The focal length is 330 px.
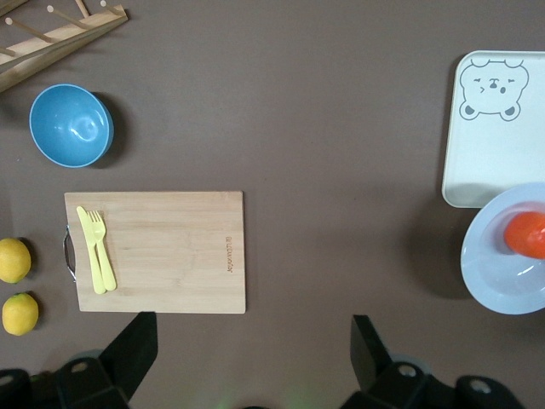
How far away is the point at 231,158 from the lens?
598mm

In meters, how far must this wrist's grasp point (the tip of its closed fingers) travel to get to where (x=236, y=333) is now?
0.54

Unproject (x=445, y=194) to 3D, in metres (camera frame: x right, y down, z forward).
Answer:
(0.309, -0.024, 0.594)

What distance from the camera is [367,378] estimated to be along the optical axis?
4.83 inches

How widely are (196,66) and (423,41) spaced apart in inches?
15.36

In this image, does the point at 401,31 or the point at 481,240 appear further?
the point at 481,240

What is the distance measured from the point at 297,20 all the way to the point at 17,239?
2.176 feet

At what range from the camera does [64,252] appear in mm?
638

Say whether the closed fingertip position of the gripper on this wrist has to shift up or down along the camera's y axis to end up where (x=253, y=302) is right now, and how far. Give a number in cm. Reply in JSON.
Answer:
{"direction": "down", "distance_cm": 12.2}

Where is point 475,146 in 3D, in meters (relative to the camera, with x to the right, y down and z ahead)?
(0.355, -0.110, 0.580)

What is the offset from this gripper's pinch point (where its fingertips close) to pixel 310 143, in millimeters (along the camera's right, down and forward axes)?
(73, -178, 426)

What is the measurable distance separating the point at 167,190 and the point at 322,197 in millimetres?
287

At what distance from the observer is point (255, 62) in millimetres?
567

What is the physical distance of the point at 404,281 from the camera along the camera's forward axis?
2.078 ft

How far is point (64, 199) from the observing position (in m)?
0.62

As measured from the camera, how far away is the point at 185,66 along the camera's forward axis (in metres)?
0.57

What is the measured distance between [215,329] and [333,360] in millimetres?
248

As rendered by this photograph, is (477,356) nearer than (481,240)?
No

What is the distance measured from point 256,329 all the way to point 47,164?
1.665ft

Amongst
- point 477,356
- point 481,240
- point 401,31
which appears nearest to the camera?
point 401,31

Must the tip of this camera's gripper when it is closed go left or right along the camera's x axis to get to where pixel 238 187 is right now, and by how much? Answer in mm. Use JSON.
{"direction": "left", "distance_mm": 58}

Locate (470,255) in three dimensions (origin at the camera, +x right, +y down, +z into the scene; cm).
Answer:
(34.7, 8.3, 58.2)

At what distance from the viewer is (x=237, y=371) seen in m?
0.68

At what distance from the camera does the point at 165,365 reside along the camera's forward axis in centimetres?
67.9

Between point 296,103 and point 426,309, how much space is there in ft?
1.53

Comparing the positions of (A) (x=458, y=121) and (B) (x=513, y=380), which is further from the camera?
(B) (x=513, y=380)

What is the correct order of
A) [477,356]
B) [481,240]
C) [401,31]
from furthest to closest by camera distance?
[477,356], [481,240], [401,31]
